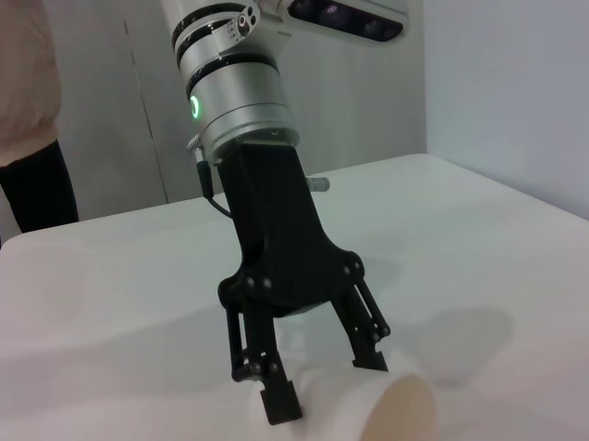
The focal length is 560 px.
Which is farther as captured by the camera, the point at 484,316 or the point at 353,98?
the point at 353,98

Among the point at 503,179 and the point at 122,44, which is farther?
the point at 122,44

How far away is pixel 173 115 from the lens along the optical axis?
1789 mm

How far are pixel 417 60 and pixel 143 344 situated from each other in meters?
0.86

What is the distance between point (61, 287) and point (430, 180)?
460mm

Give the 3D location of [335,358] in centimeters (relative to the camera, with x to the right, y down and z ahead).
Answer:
(2.9, 10.1, 41.0)

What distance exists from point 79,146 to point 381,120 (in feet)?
3.16

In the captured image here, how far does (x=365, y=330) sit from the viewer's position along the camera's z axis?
310 mm

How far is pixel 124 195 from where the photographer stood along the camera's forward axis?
1.81 meters

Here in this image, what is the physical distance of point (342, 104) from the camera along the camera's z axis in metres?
1.45

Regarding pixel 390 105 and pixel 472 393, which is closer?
pixel 472 393

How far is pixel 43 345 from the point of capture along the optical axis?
465mm

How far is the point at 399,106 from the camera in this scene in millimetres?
1210

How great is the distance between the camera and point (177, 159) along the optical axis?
6.011ft

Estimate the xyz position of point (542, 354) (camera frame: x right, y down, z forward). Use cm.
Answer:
(17.2, 9.3, 39.2)

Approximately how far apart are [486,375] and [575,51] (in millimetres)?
350

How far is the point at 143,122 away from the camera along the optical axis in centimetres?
176.8

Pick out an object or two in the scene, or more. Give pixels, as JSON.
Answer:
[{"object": "person", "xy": [24, 108]}, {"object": "cup", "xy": [369, 409]}]
